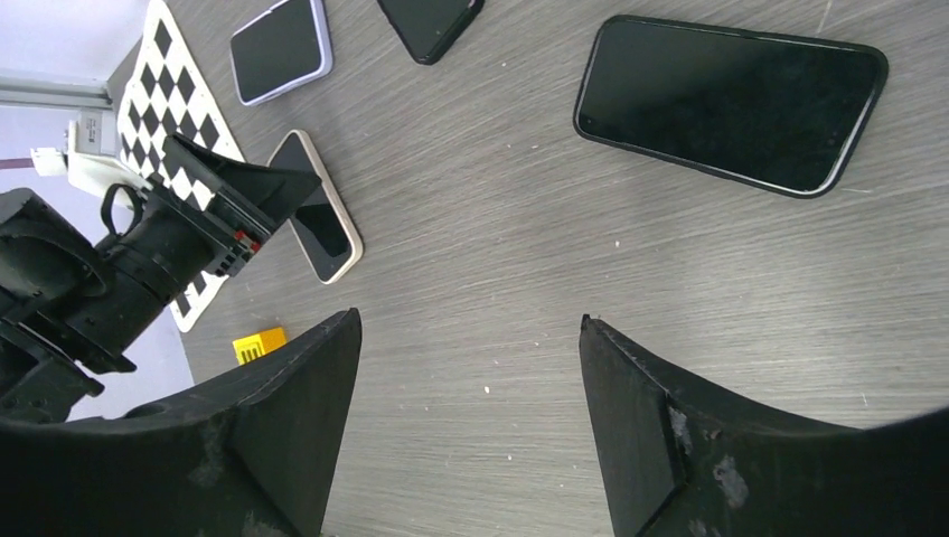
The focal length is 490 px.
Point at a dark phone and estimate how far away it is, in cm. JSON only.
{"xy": [729, 103], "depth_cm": 26.6}
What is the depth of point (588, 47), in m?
0.32
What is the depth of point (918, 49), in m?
0.23
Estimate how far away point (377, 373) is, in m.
0.50
